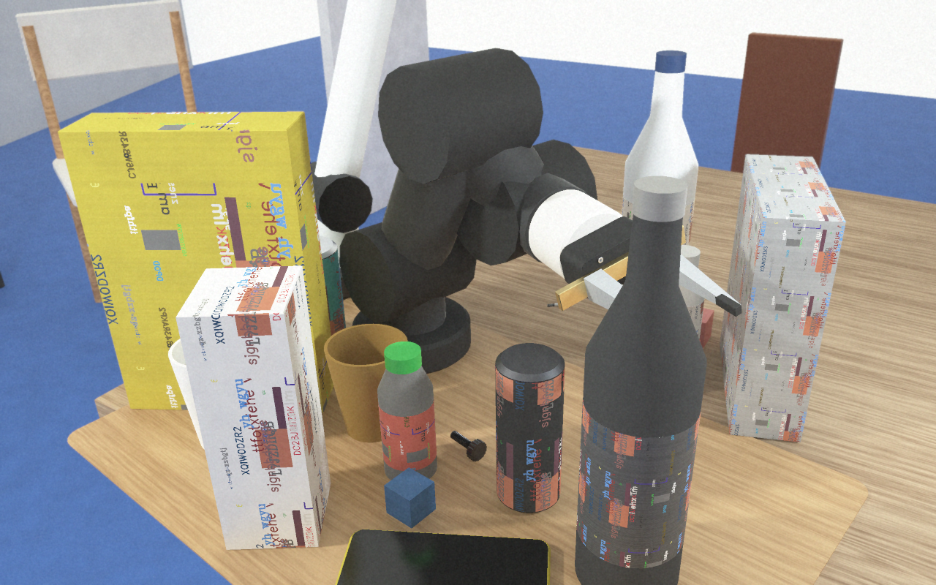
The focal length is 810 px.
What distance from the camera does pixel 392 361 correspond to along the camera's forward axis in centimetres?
64.3

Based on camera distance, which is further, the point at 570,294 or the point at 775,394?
the point at 775,394

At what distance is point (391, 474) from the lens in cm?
69.0

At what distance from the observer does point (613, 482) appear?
1.709ft

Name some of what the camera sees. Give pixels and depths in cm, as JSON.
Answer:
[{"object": "bottle", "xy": [406, 412], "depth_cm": 65.4}, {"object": "cup", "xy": [360, 378], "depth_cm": 69.7}]

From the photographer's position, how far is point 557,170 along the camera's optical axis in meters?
0.751

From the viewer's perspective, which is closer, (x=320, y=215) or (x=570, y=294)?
(x=570, y=294)

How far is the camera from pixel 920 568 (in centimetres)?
59.5

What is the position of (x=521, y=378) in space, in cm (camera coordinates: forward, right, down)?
(59.3, 4.0, 6.3)

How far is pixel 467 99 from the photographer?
64.9 cm

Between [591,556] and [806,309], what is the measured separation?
279mm

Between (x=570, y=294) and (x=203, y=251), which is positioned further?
(x=203, y=251)

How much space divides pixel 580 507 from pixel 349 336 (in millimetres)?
289

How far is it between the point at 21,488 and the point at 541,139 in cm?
280.4

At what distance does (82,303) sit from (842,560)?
239.6 centimetres

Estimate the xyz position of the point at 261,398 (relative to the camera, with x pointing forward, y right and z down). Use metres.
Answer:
(0.562, -0.144, 0.074)

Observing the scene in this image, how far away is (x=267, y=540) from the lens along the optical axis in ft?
2.039

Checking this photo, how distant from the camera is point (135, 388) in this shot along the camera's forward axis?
78.5 centimetres
